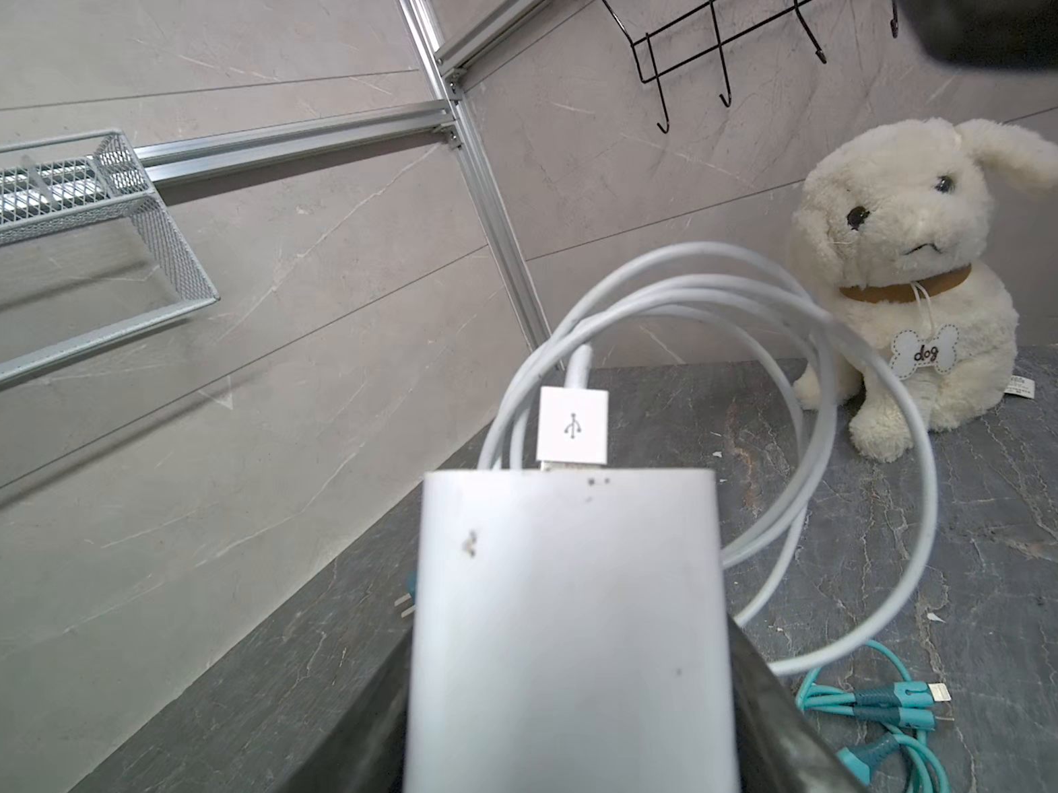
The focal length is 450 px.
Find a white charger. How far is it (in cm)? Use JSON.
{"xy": [572, 631], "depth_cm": 6.6}
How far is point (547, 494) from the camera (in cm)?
7.0
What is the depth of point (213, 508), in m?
0.475
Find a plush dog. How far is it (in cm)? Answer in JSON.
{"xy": [909, 281], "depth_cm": 32.0}
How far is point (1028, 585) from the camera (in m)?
0.249
